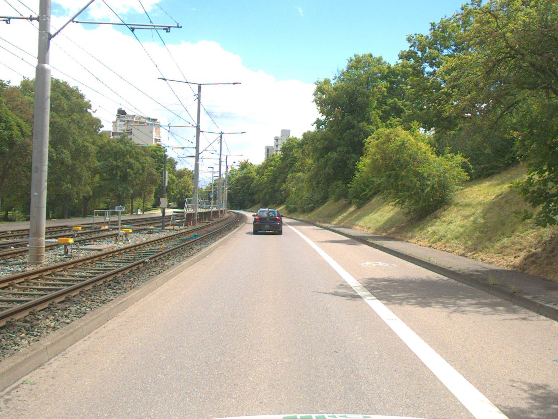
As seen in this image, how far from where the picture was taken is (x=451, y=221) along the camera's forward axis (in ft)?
74.9

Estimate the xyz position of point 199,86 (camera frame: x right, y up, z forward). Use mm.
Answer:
(-6352, 9401, 45215)

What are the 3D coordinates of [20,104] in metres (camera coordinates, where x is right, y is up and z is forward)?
(-16.90, 6.52, 37.42)

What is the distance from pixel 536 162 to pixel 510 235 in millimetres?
4374

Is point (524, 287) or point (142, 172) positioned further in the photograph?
point (142, 172)

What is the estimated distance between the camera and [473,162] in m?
30.5

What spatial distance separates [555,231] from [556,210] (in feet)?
5.87

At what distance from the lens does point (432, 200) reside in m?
26.5

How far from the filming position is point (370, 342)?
6663mm

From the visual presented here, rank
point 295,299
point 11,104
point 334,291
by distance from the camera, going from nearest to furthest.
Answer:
1. point 295,299
2. point 334,291
3. point 11,104

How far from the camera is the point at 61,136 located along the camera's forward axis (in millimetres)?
44251

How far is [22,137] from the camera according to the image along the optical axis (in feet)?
106

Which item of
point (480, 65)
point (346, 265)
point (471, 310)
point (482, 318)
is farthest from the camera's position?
point (346, 265)

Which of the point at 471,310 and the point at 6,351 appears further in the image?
the point at 471,310

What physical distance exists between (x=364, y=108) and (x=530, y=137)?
44.3 meters

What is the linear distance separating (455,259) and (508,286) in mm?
5582

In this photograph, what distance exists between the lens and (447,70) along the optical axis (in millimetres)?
12689

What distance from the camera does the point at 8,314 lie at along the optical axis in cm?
815

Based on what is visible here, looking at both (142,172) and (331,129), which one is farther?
(142,172)

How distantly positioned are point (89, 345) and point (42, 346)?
651 millimetres

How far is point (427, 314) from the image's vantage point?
27.4 ft

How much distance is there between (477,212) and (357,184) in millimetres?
27487

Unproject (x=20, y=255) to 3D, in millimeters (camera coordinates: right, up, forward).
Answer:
(-7145, -1205, 15830)
